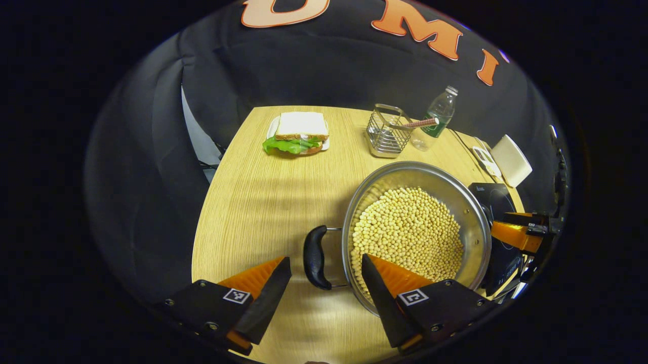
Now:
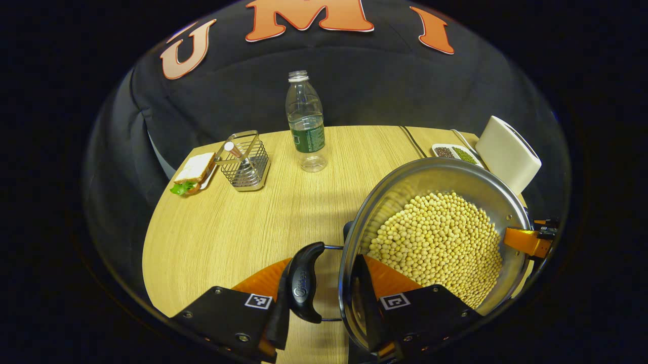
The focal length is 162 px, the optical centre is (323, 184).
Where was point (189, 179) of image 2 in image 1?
moved
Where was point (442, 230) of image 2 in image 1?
[409, 217]
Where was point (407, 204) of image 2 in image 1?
[381, 195]
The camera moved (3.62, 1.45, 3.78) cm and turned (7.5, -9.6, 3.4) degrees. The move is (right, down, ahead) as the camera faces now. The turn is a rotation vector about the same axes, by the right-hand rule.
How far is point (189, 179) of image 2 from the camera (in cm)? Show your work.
In image 1: it moved, so can't triangulate
Estimated depth ≈ 32.8 cm
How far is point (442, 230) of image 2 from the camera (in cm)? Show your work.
In image 1: (409, 217)
Lens distortion: too large to triangulate
Estimated depth ≈ 16.7 cm
